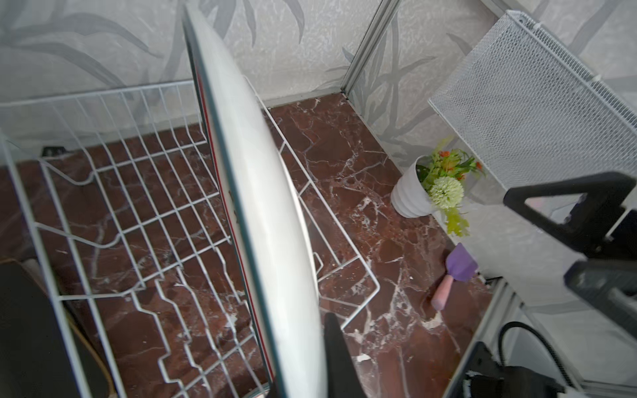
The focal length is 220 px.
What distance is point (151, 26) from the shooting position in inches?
13.82

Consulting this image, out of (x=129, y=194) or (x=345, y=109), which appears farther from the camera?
(x=345, y=109)

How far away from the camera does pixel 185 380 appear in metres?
0.31

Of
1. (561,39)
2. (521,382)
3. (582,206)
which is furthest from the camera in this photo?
(561,39)

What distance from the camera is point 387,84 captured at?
0.69 metres

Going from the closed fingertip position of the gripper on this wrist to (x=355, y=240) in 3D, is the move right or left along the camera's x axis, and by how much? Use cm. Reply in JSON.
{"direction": "right", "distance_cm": 8.8}

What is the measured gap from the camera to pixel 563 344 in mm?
582

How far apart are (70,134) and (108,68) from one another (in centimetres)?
13.8

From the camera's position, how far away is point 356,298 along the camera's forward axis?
452mm

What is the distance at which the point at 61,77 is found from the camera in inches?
13.10

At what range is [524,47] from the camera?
0.43m

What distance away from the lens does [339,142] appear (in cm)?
63.1

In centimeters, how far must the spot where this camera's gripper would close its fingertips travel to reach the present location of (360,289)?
40.1

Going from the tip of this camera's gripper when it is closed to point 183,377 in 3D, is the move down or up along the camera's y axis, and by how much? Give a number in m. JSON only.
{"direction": "down", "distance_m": 0.182}

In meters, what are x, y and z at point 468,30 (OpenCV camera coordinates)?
(0.342, -0.355, 0.506)

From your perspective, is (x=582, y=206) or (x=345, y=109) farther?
(x=345, y=109)

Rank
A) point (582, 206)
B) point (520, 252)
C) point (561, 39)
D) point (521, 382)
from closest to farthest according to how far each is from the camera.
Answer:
point (582, 206) < point (521, 382) < point (561, 39) < point (520, 252)

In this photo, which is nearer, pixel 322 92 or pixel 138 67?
pixel 138 67

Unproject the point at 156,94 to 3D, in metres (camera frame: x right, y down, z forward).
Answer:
(-0.311, -0.187, 0.430)

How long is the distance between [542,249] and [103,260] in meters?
0.89

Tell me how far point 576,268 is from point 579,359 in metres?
0.77

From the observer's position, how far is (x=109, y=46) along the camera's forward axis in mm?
339

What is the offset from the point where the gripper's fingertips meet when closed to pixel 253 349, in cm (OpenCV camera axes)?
(-10.1, 17.3, 25.9)

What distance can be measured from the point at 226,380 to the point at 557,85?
73.6 cm

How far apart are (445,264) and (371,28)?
0.64 meters

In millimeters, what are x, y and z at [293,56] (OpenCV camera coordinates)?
(-61, -335, 565)

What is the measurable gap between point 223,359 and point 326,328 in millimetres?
340
